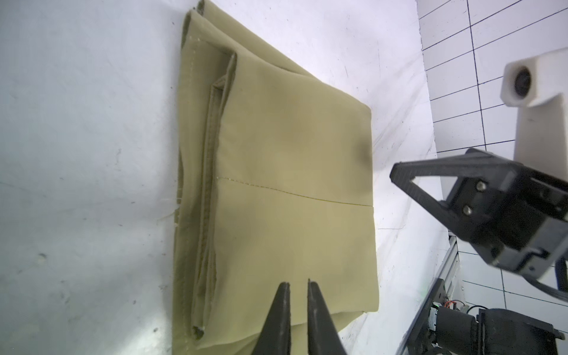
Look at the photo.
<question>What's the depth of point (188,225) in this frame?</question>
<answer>0.116 meters.</answer>
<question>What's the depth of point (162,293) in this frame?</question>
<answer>0.110 meters.</answer>
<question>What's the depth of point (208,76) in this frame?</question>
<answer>0.126 meters.</answer>
